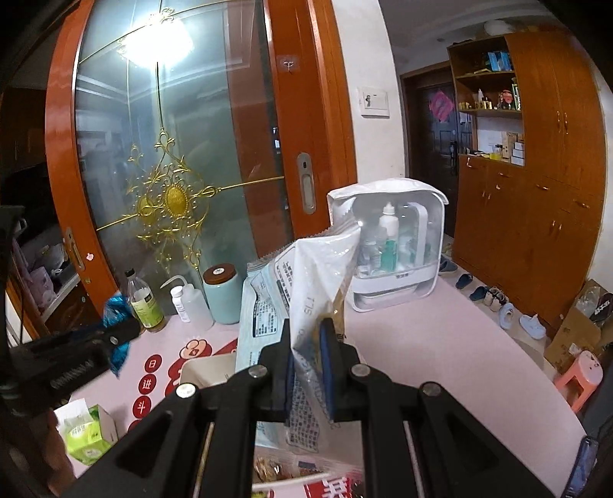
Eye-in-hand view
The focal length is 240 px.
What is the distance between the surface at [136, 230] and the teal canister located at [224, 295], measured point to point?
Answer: 13.3 inches
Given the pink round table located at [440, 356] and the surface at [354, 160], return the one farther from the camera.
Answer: The surface at [354, 160]
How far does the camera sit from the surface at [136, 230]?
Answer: 21.3 inches
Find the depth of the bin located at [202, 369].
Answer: 14.9 inches
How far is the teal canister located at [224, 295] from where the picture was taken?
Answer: 21.4 inches
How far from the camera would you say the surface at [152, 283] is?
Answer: 24.4 inches
